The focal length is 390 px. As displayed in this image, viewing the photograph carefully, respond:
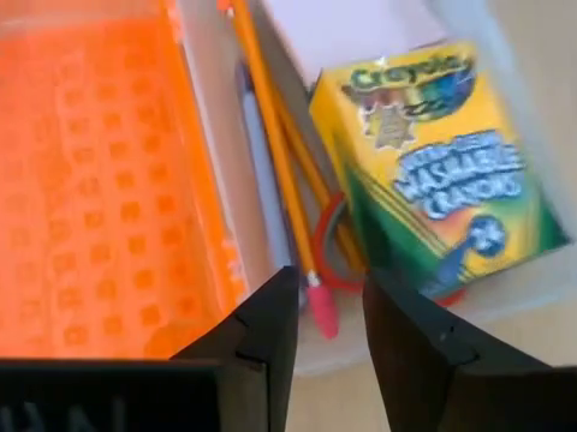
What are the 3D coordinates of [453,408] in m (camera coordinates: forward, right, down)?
(0.055, 0.024, 0.028)

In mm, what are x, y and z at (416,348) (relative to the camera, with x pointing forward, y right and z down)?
(67, 22, 23)

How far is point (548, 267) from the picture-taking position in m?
0.173

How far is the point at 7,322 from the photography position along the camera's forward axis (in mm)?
185

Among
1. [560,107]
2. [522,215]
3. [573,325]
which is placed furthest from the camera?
[560,107]

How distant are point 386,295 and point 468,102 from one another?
0.335ft

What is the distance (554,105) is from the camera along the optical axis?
189 millimetres

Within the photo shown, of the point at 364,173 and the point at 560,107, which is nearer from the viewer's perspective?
the point at 364,173

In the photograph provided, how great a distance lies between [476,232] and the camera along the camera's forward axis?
0.438ft

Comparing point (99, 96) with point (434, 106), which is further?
point (99, 96)

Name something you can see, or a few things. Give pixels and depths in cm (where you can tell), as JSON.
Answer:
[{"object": "red scissor handle", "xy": [329, 240], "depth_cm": 16.9}, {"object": "green-and-yellow crayon box", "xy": [438, 168], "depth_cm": 13.9}, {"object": "blue-grey pen", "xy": [260, 168]}]

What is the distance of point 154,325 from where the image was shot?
17.8cm

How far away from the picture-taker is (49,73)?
0.212 metres

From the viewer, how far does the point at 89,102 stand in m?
0.206

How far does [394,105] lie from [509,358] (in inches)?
4.29

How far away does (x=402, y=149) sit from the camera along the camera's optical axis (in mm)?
140

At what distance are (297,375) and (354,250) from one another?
0.061 m

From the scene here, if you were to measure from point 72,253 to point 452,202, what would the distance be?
0.566 ft
